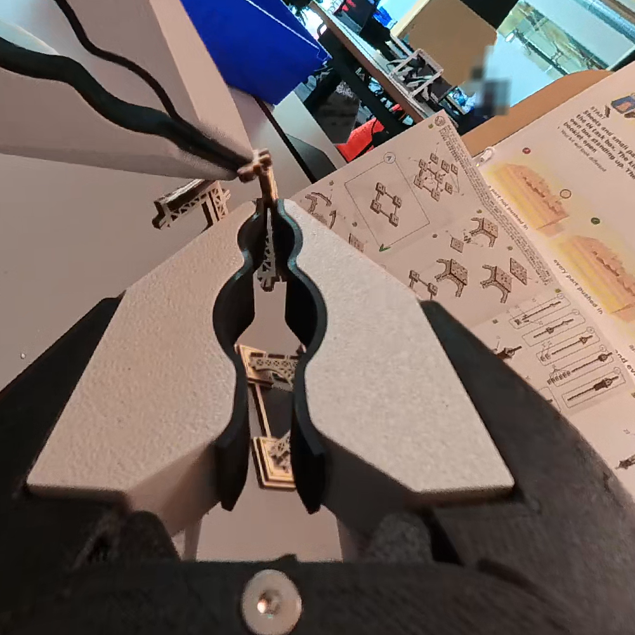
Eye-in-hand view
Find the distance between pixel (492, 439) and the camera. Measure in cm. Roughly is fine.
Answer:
8
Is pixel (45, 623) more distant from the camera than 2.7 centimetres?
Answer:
Yes.
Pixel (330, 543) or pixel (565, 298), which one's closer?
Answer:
pixel (330, 543)
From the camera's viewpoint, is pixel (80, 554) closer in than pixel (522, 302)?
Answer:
Yes.
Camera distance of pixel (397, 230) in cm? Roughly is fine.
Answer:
44
